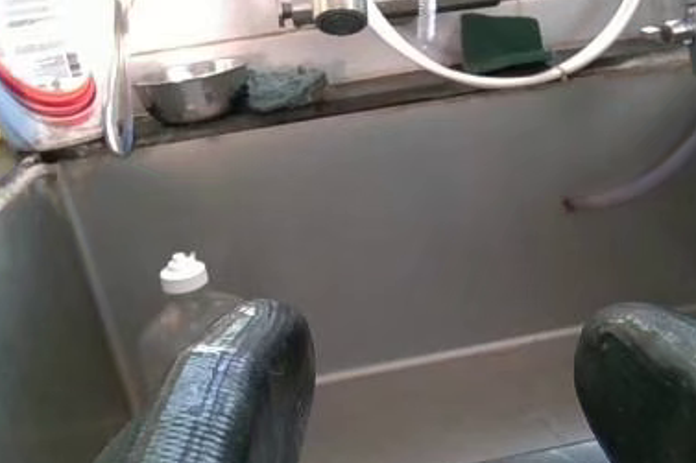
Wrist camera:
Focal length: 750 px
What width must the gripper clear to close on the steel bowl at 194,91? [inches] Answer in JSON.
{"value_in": 2.7}
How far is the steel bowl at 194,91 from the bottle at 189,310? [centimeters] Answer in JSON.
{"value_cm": 15.9}
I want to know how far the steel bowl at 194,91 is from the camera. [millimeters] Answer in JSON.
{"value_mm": 517}
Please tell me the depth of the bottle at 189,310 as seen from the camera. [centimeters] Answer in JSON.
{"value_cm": 46.4}
